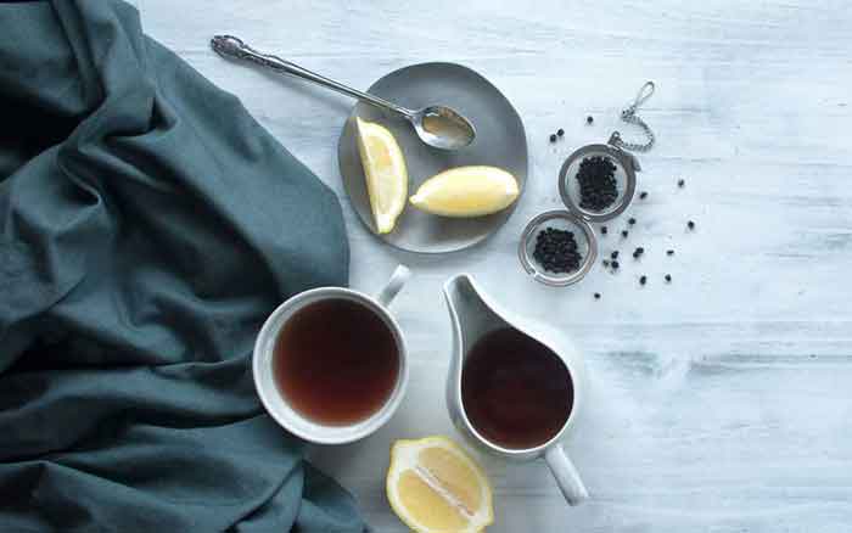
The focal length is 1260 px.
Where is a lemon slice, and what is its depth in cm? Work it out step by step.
Position in the image: (382, 173)
Endpoints: (373, 122), (392, 230)
Size in pixels = sqrt((392 - 373)**2 + (230 - 122)**2) = 110 px
Real size ~ 6.0 cm
Depth = focal length * real size / size in pixels = 1260 * 6.0 / 110 = 68.7 cm
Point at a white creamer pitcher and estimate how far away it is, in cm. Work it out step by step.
Position in the image: (483, 323)
Endpoints: (454, 279), (581, 500)
Size in pixels = sqrt((581 - 454)**2 + (500 - 279)**2) = 255 px
Real size ~ 13.1 cm
Depth = focal length * real size / size in pixels = 1260 * 13.1 / 255 = 64.7 cm
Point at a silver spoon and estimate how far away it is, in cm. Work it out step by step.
Position in the image: (422, 121)
Endpoints: (211, 40), (471, 138)
Size in pixels = sqrt((471 - 211)**2 + (138 - 40)**2) = 278 px
Real size ~ 15.3 cm
Depth = focal length * real size / size in pixels = 1260 * 15.3 / 278 = 69.3 cm
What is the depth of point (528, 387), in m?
0.660
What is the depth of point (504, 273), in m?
0.701
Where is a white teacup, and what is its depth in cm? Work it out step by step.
Position in the image: (281, 400)
Endpoints: (284, 427), (399, 265)
Size in pixels = sqrt((399 - 284)**2 + (427 - 265)**2) = 199 px
Real size ~ 10.4 cm
Depth = focal length * real size / size in pixels = 1260 * 10.4 / 199 = 65.8 cm
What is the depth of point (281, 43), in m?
0.707
